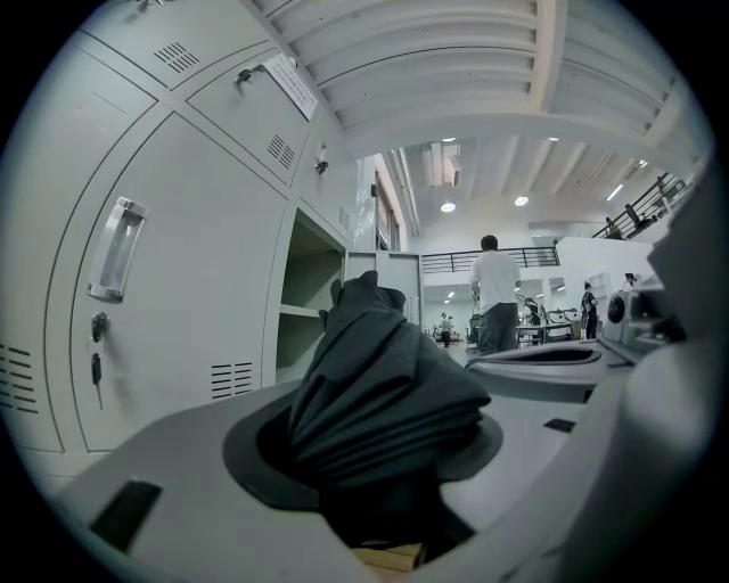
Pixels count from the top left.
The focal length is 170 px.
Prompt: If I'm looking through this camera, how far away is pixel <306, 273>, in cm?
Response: 66.5 cm

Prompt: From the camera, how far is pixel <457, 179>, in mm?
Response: 3793 mm

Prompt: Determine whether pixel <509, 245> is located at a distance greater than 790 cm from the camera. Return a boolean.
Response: false

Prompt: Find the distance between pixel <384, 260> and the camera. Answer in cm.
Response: 54.8 cm

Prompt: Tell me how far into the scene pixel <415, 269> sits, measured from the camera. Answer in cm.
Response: 54.8 cm

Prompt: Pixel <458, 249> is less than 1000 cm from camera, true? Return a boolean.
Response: true

